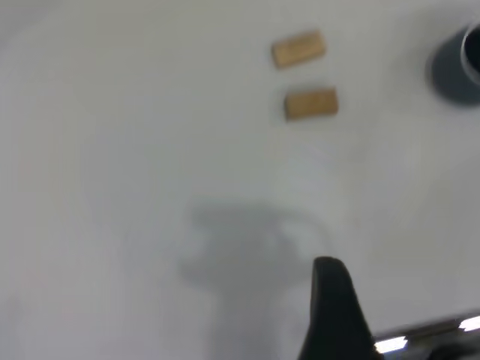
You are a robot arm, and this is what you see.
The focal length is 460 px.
the arch block near 310,103 grip opening	3.3 centimetres
the flat block near 299,49 actual length	6.9 centimetres
the arch block near 310,103 overall length	6.4 centimetres
the flat block near 299,49 width (real)	3.7 centimetres
camera range to the flat block near 299,49	58.4 centimetres
